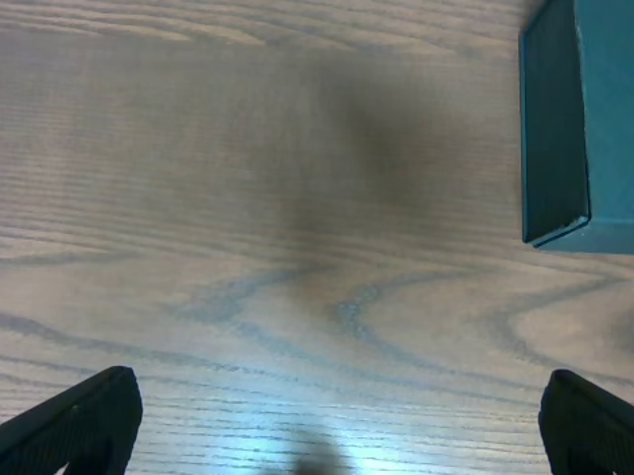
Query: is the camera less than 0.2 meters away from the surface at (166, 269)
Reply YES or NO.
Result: NO
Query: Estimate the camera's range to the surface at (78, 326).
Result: Estimated at 0.316 meters.
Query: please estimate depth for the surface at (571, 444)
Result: Around 0.081 meters.
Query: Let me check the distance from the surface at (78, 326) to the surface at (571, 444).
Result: Best guess: 0.321 meters.
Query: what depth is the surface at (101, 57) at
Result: Around 0.360 meters.
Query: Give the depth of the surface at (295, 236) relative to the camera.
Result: Depth: 0.326 meters.
